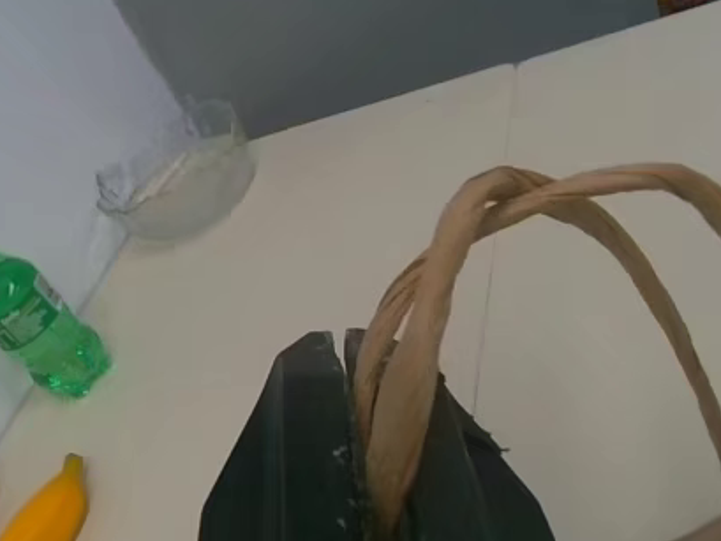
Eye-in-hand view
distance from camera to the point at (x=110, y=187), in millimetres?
697 millimetres
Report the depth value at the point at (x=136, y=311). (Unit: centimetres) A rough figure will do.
60 centimetres
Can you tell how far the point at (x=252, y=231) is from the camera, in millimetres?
612 millimetres
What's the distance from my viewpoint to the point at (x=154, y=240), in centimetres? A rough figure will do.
66 centimetres
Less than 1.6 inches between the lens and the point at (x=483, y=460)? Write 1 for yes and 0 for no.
0
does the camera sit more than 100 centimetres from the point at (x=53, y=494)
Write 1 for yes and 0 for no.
0
